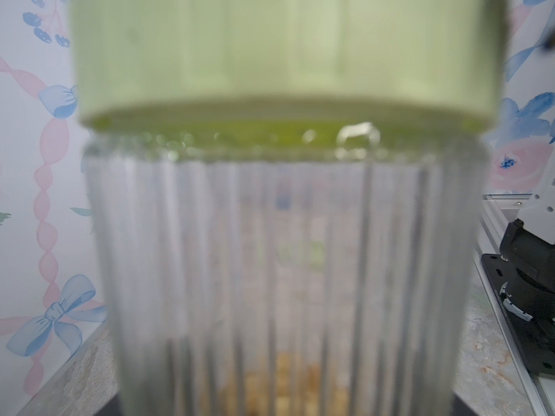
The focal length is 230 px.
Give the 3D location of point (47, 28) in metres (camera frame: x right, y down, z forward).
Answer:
(-0.424, -0.312, 0.452)

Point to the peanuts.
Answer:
(281, 378)

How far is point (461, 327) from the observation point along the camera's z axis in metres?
0.345

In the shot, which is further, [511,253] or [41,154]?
[41,154]

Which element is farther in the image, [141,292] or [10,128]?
[10,128]

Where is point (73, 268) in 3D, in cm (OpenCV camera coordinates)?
(-41.4, 11.6, 48.6)

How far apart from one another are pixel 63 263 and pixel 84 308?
0.330 ft

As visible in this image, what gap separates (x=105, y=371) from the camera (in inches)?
16.28

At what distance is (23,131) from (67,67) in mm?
147

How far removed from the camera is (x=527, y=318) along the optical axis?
1.070 feet

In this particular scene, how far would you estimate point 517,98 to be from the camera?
17.91 inches

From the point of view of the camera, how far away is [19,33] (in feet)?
1.377

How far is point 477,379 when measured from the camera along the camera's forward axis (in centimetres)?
29.3

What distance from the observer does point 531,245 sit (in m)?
0.291

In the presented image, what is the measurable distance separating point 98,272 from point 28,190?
7.72 inches

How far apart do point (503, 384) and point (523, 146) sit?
0.470 m

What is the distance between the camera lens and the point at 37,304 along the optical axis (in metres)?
0.437

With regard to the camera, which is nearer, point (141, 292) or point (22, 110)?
point (141, 292)
